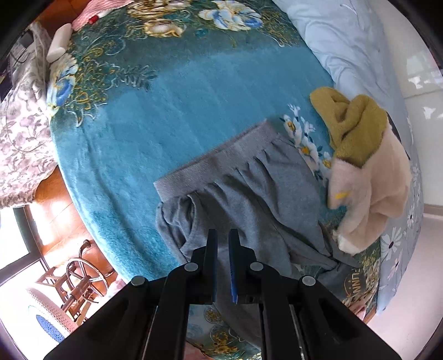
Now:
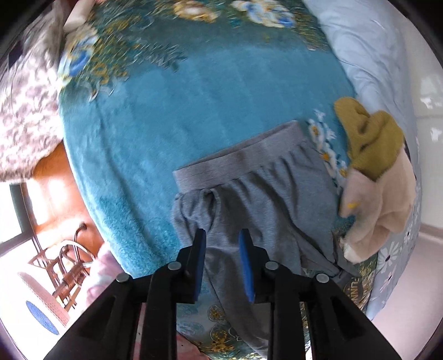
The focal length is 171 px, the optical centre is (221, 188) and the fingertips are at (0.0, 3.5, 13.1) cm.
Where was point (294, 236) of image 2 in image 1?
[279, 233]
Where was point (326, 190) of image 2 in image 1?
[306, 184]
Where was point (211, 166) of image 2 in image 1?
[186, 174]
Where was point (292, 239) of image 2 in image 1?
[277, 237]
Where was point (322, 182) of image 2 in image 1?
[300, 176]
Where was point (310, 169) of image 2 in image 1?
[287, 165]
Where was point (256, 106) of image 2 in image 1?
[226, 111]
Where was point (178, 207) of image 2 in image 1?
[160, 215]
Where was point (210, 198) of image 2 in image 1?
[187, 204]
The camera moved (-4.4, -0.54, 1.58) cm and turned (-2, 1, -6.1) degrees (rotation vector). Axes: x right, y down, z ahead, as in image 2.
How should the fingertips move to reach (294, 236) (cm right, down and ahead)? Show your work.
In image 1: (279, 233)
Lens distortion: too large to triangulate
Depth by eye: about 30.3 cm
Right of the camera: about 14.2 cm
Down from the camera: about 9.4 cm
Offset = (right, down, depth) - fingertips = (14.2, 9.4, 30.3) - (0.0, 3.5, 13.1) = (14.2, 5.9, 17.2) cm
Between the fingers? no
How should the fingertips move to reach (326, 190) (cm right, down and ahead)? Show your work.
In image 1: (306, 184)
Lens distortion: too large to triangulate
Depth by eye: about 29.2 cm
Right of the camera: about 20.8 cm
Down from the camera: about 0.4 cm
Offset = (right, down, depth) - fingertips = (20.8, 0.4, 29.2) - (0.0, 3.5, 13.1) = (20.8, -3.1, 16.1) cm
Between the fingers? no
